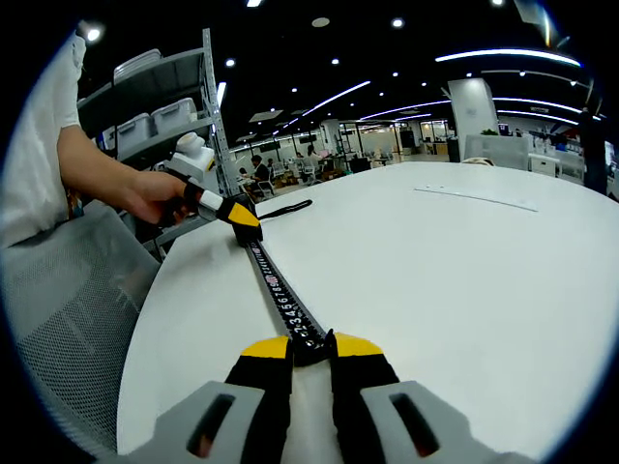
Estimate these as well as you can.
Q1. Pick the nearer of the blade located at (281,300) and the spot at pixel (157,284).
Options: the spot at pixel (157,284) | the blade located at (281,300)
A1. the blade located at (281,300)

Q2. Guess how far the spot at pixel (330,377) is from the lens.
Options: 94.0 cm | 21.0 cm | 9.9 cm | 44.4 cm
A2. 9.9 cm

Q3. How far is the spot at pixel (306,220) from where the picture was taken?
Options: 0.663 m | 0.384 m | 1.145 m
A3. 0.384 m

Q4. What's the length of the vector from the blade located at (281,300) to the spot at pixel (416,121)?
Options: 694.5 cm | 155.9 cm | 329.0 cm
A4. 694.5 cm

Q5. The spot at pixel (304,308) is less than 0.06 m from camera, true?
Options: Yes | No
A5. No

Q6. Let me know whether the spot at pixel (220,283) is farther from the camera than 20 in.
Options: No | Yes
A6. No

